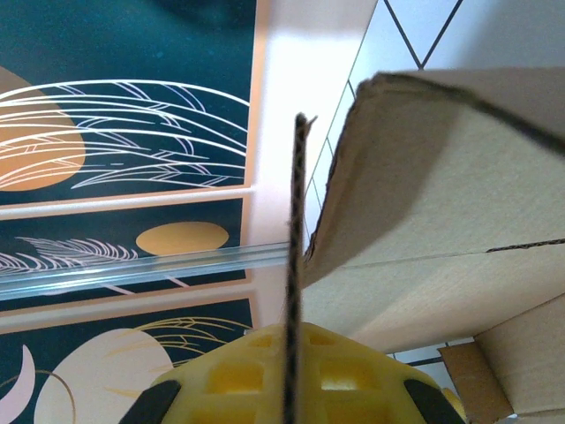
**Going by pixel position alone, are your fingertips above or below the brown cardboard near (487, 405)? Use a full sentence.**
The fingertips appear above the brown cardboard near (487, 405) in the photo.

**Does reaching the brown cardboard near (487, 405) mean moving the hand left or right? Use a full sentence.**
Compared with the jaws, the brown cardboard near (487, 405) is off to the right.

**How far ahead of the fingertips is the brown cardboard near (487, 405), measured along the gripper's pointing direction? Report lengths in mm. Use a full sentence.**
The gripper's remaining advance to be level with the brown cardboard near (487, 405) is 73 millimetres.

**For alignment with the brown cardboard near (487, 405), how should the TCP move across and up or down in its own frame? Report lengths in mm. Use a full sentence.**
The sideways and vertical offset from the gripper's axis to the brown cardboard near (487, 405) is 127 millimetres to the right and 131 millimetres down.

